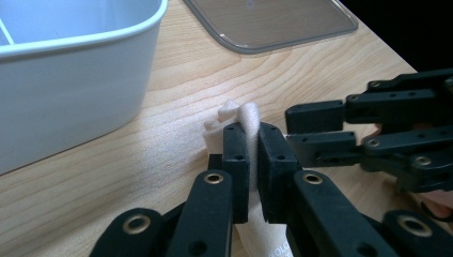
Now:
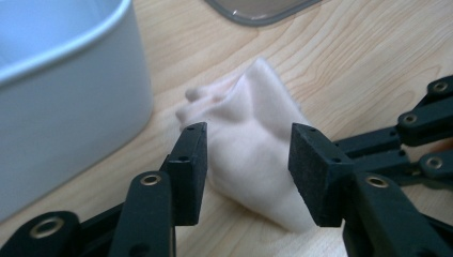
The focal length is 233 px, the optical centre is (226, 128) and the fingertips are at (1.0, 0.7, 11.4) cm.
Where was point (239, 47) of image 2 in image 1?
[224, 67]
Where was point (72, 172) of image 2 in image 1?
[52, 150]
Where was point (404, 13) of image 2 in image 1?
[350, 72]
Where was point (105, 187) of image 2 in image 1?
[82, 171]
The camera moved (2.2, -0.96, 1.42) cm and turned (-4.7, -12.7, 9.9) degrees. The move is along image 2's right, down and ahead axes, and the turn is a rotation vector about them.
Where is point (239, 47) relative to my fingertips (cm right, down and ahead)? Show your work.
In image 1: (224, 67)
Lens distortion: small
Corrected for the turn = (224, 67) rotated by (4.7, 12.7, -9.9) degrees = (264, 42)
Shift in x = 264 - 239 = 25 px
Pixels from centre = 264 - 226 = 38 px
Depth = (focal length · move right - pixels from centre · move ahead) / shift = (233 · 2.2 - 38 · 1.42) / 25 = (512.6 - 53.96) / 25 = 458.64 / 25 = 18.3 cm
Right of the camera = (x - centre x) · depth / focal length = (239 - 226) · 18.3 / 233 = 1.0 cm
Down from the camera = (y - centre y) · depth / focal length = (47 - 128) · 18.3 / 233 = -6.4 cm
Offset = (right, down, depth) - fingertips = (1.0, -6.4, 18.3) - (1.0, 0.7, 11.4) = (0.0, -7.1, 6.9) cm
Between the fingers? no
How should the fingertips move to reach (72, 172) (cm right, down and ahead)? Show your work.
In image 1: (52, 150)
Lens distortion: small
Corrected for the turn = (52, 150) rotated by (4.7, 12.7, -9.9) degrees = (127, 151)
Shift in x = 127 - 72 = 55 px
Pixels from centre = 127 - 226 = -99 px
Depth = (focal length · move right - pixels from centre · move ahead) / shift = (233 · 2.2 - (-99) · 1.42) / 55 = (512.6 - (-140.58)) / 55 = 653.18 / 55 = 11.9 cm
Right of the camera = (x - centre x) · depth / focal length = (72 - 226) · 11.9 / 233 = -7.9 cm
Down from the camera = (y - centre y) · depth / focal length = (172 - 128) · 11.9 / 233 = 2.2 cm
Offset = (right, down, depth) - fingertips = (-7.9, 2.2, 11.9) - (1.0, 0.7, 11.4) = (-8.9, 1.5, 0.5) cm
Between the fingers? no
